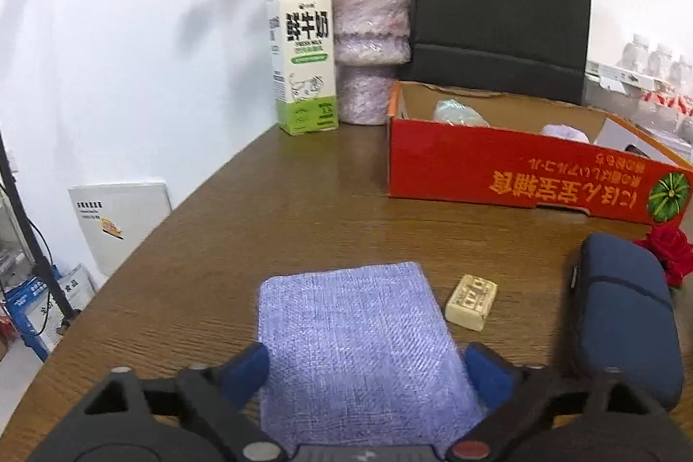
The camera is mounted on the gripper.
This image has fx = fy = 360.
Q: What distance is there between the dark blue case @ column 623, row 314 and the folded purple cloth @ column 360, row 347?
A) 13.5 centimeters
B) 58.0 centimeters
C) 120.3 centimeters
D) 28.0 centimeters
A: A)
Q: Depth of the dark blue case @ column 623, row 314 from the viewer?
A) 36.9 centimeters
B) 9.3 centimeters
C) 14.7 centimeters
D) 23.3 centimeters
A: C)
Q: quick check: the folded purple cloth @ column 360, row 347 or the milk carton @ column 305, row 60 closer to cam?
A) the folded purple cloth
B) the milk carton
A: A)
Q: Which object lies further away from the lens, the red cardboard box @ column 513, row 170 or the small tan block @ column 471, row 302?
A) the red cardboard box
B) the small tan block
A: A)
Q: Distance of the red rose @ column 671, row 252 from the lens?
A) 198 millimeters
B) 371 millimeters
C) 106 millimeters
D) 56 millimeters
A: A)
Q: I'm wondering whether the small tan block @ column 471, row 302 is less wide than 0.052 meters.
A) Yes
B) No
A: A)
